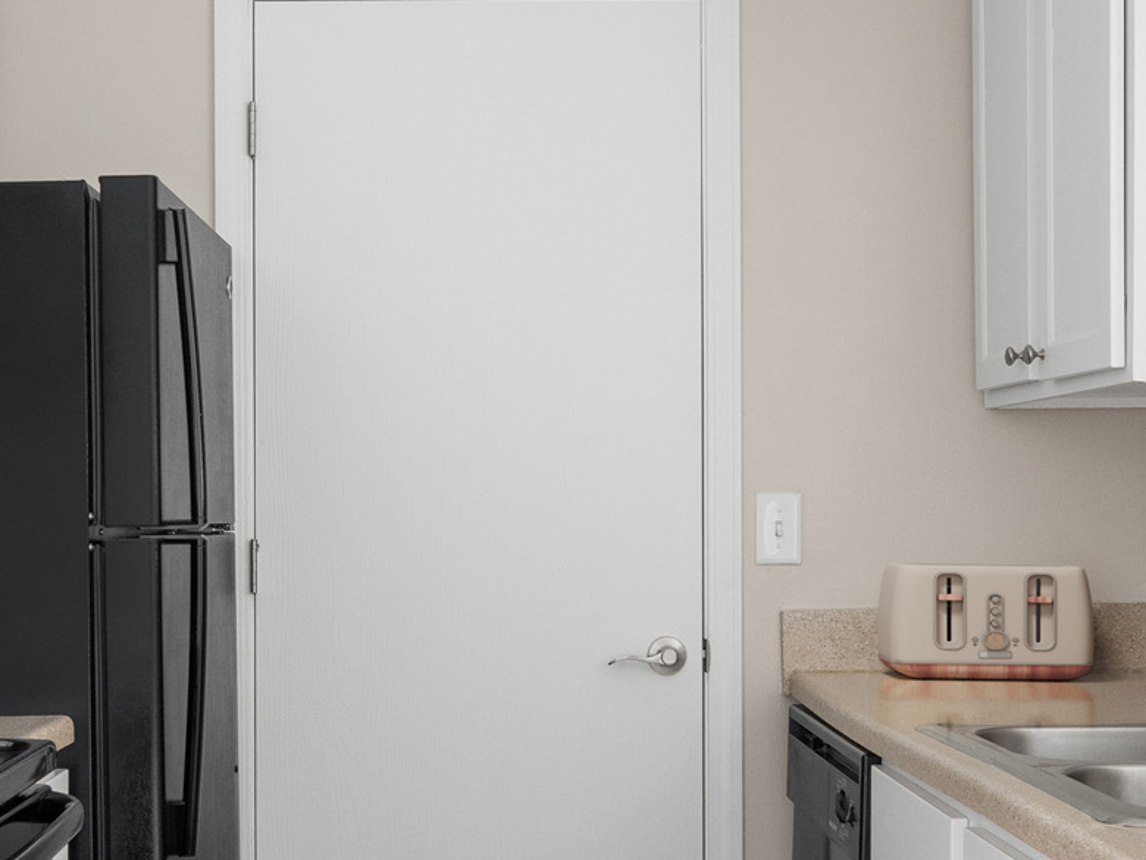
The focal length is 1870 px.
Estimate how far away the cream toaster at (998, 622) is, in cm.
307.8
